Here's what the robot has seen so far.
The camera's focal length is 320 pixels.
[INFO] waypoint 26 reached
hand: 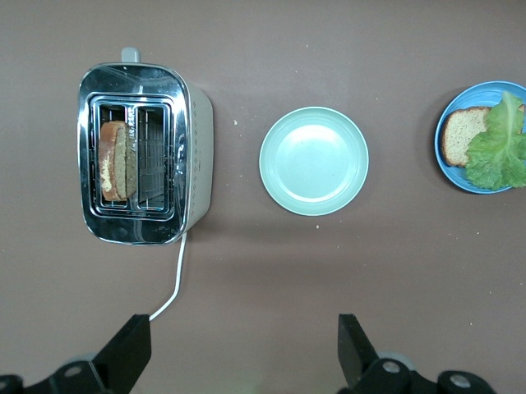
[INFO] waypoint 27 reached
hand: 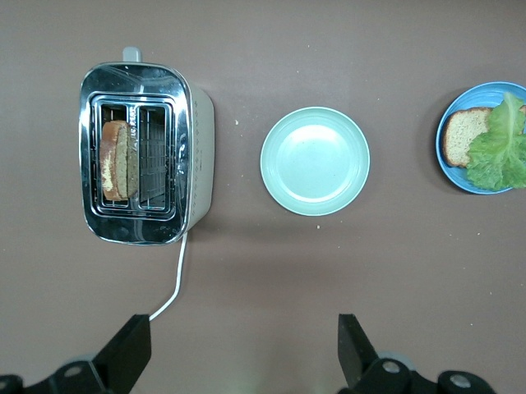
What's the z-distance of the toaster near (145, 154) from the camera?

0.443 m

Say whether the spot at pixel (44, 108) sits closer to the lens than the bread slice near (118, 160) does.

No

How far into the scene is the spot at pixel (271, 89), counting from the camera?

0.585 m

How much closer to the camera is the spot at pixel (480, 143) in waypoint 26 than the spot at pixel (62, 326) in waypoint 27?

0.119 m

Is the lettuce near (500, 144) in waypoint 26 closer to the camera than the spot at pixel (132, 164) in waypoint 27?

No

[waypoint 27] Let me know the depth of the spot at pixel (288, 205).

0.602 m

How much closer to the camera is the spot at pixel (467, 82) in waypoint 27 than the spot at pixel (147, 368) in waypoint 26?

0.116 m

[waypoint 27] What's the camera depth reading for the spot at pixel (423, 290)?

0.639 m

